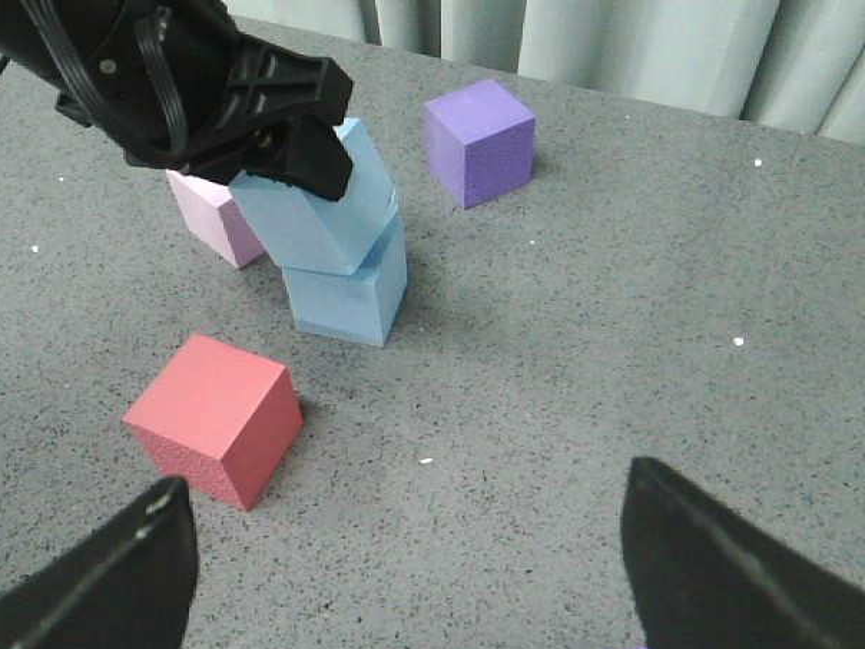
What is the projected distance from the fingertips to the orange block at pixel (216, 421) along the approach direction?
Answer: 216 millimeters.
What is the projected distance from the fingertips to the pale blue block at pixel (310, 232) along the approach direction?
Answer: 257 millimeters.
What is the projected distance from the fingertips to the purple matte foam cube at pixel (479, 125) along the approach direction?
Answer: 419 millimeters.
how far should the hand go to the side and up or down to be in front of the purple matte foam cube at pixel (479, 125)
Answer: 48 millimeters right; 29 millimeters up.
Which way must you shift to be aligned with the orange block at pixel (216, 421): left or right?
Answer: Left.
I need to center on the pale blue block at pixel (310, 232). Shift left or right?
Answer: Left.
